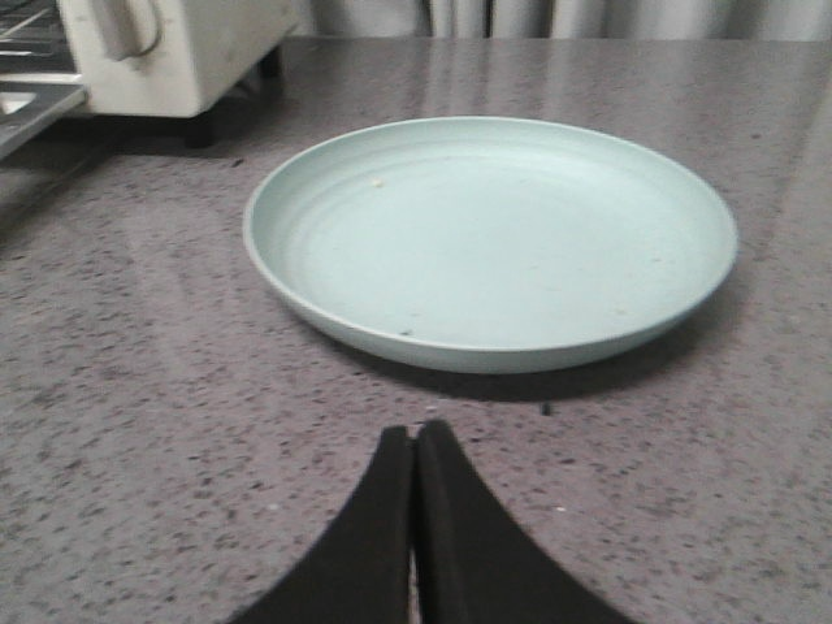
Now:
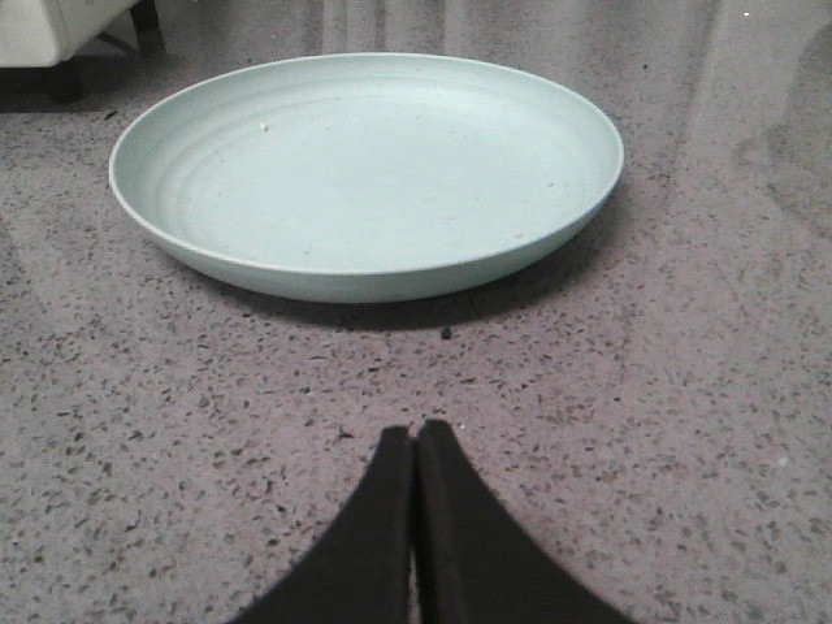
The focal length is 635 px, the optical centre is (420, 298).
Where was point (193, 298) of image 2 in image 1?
[310, 352]
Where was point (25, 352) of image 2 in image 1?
[161, 394]
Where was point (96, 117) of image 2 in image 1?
[225, 164]
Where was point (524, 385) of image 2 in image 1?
[624, 471]
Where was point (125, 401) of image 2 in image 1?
[249, 449]
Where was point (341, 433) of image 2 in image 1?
hidden
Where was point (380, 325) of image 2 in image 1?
[483, 395]
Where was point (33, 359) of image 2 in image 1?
[167, 401]
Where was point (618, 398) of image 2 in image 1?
[719, 494]
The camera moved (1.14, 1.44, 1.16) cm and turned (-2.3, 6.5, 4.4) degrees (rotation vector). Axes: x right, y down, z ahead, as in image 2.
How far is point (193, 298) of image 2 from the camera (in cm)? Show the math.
In image 1: (310, 352)
Lens distortion: small
With the camera's turn undone = (310, 352) rotated by (2.3, -6.5, -4.4) degrees = (238, 339)
Parallax in x = 238 - 193 = 45 px
Pixels from centre = 238 - 420 = -182 px
Depth = (focal length * move right - pixels from centre * move ahead) / parallax = (635 * 1.14 - (-182) * 1.16) / 45 = (723.9 - (-211.12)) / 45 = 935.02 / 45 = 20.8 cm
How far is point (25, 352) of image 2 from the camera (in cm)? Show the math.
In image 1: (161, 394)
Lens distortion: small
With the camera's turn undone = (161, 394) rotated by (2.3, -6.5, -4.4) degrees = (82, 396)
Parallax in x = 82 - 25 = 57 px
Pixels from centre = 82 - 420 = -338 px
Depth = (focal length * move right - pixels from centre * move ahead) / parallax = (635 * 1.14 - (-338) * 1.16) / 57 = (723.9 - (-392.08)) / 57 = 1115.98 / 57 = 19.6 cm
